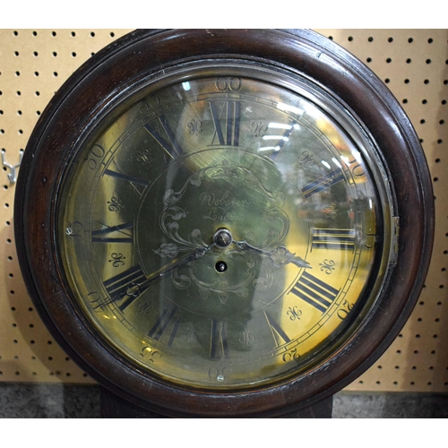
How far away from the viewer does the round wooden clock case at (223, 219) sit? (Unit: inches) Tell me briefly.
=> The z-distance from the camera to the round wooden clock case at (223, 219) is 25.8 in.
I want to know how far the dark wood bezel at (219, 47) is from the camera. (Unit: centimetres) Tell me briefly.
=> Measured from the camera, the dark wood bezel at (219, 47) is 63.4 cm away.
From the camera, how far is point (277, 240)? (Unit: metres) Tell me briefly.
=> From the viewpoint of this photo, point (277, 240) is 0.658 m away.
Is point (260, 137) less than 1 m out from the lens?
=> Yes.
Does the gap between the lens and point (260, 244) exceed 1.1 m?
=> No.
